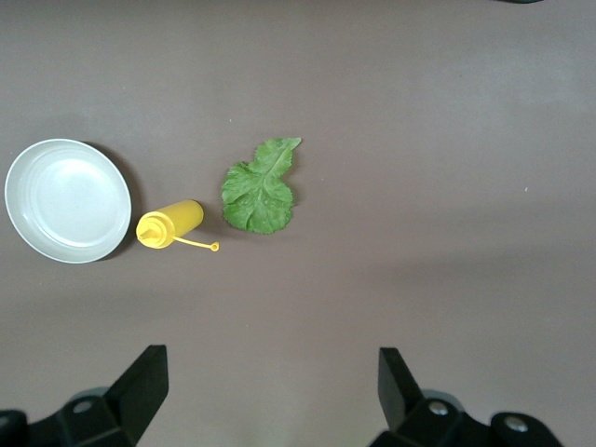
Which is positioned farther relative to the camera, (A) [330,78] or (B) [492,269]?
(B) [492,269]

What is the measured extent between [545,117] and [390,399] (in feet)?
1.943

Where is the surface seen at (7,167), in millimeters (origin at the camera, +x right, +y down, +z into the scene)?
(-473, -94, 578)

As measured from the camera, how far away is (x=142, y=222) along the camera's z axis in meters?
0.444

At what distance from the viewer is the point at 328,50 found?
537 mm

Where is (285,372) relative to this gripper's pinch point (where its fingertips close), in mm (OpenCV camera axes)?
(-16, 204, 481)

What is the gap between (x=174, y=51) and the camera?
0.540 m

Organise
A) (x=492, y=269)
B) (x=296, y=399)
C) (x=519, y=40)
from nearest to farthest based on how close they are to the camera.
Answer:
(x=519, y=40), (x=492, y=269), (x=296, y=399)

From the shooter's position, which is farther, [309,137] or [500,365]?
[500,365]

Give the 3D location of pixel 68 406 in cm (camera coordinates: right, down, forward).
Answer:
(-6.8, 5.3, 10.4)

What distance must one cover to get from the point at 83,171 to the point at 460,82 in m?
0.604

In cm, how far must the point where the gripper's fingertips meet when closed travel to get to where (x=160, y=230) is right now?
32.4

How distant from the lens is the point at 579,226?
1.915 ft

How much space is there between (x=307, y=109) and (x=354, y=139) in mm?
85

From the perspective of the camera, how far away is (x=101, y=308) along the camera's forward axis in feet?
2.052

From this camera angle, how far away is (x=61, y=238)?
591mm

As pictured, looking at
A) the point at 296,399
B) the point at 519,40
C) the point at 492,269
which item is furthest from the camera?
the point at 296,399

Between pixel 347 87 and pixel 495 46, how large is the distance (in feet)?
0.744

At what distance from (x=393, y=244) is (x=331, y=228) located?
10.7 cm

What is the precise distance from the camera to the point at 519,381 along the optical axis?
2.102ft

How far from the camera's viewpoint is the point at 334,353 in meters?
0.636

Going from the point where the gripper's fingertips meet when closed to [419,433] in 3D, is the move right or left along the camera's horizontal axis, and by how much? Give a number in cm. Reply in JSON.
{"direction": "right", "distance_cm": 4.2}

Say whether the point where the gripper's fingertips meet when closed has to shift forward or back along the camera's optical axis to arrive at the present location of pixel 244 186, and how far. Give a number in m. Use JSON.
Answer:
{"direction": "forward", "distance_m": 0.397}

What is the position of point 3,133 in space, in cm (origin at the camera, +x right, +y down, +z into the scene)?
(-47.2, -14.5, 56.8)

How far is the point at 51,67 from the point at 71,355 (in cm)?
48.7

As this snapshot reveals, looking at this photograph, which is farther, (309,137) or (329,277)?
(329,277)

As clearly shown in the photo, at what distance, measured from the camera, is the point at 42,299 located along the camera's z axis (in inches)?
24.54
